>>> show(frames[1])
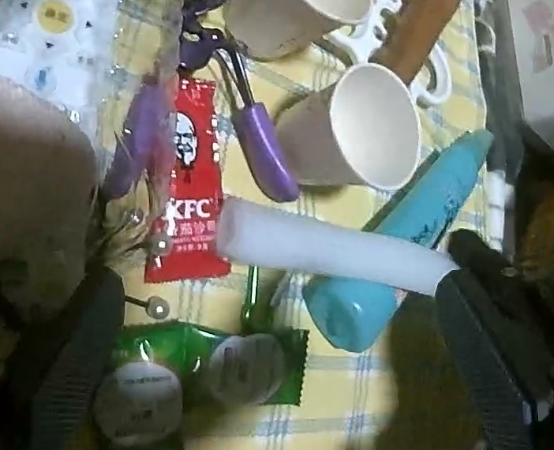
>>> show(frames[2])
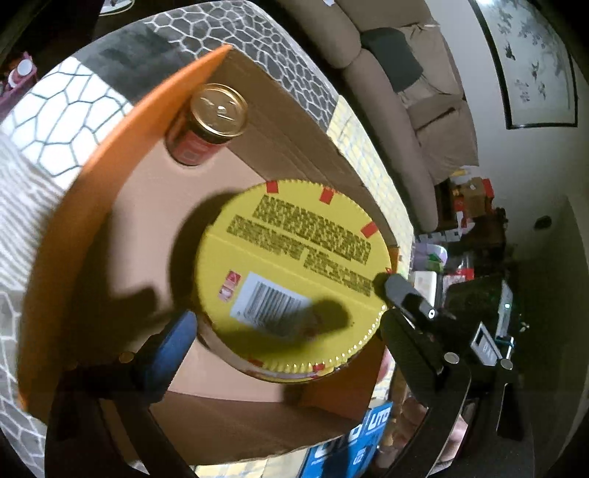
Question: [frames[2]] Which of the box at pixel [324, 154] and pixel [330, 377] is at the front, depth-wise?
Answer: The box at pixel [324, 154] is closest.

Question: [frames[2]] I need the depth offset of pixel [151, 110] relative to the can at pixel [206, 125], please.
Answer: Roughly -48 mm.

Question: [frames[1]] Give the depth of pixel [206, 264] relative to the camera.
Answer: 176 mm, roughly.

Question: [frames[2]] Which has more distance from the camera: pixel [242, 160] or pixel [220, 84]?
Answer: Pixel [242, 160], I'd say.

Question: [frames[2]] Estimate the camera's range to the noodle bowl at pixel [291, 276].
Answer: 134 mm, roughly.

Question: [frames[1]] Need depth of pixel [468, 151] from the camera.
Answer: Somewhere near 260 mm.

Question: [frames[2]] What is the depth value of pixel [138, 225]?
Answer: The camera is 147 mm from pixel [138, 225].

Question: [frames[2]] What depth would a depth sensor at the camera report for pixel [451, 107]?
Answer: It's 1038 mm away.

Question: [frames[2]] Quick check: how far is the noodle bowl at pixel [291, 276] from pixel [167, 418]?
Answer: Around 132 mm, point to point.

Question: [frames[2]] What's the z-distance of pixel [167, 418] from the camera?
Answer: 101 mm from the camera.

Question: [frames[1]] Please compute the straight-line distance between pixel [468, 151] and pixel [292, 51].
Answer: Around 127 mm, point to point.

